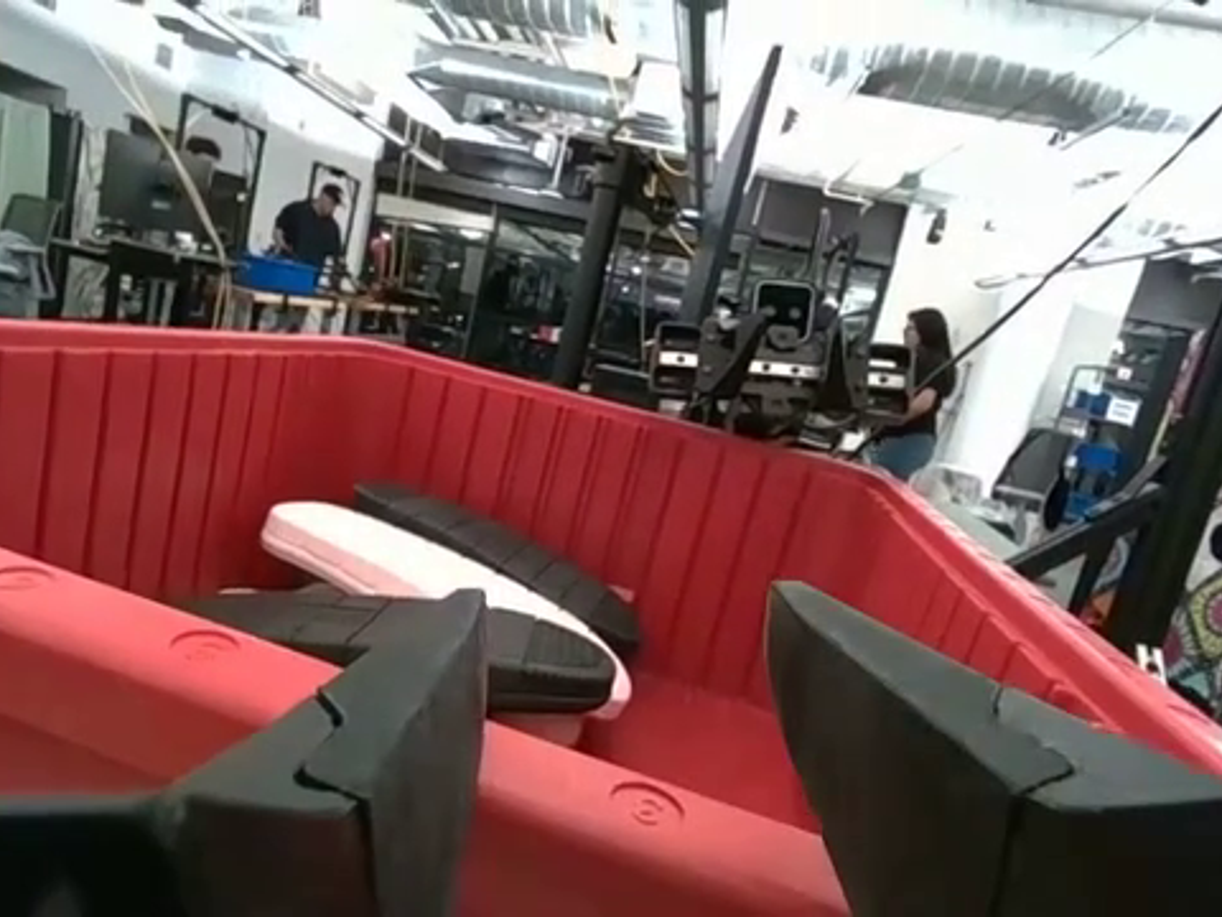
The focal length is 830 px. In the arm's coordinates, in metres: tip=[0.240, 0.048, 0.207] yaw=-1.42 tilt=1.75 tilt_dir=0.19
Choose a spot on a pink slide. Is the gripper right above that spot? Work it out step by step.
Pink slide: pixel (360, 551)
Spot straight below the gripper: (574, 788)
Offset right in the picture ≈ -0.094 m
Offset up in the picture ≈ 0.363 m
Picture right, in the arm's axes = (cos(yaw), sin(yaw)) = (cos(-1.42), sin(-1.42)) = (0.150, -0.989)
Picture up, in the arm's axes = (-sin(yaw), cos(yaw)) = (0.989, 0.150)
Move = offset right · picture right + offset up · picture up = -0.094 · (0.150, -0.989) + 0.363 · (0.989, 0.150) = (0.345, 0.147) m
Goal = tip + move = (0.240, 0.048) + (0.345, 0.147) = (0.585, 0.195) m
Length of the move = √(0.345² + 0.147²) = 0.375 m
Lined up (within 0.02 m)? 0.375 ≥ 0.02, so no
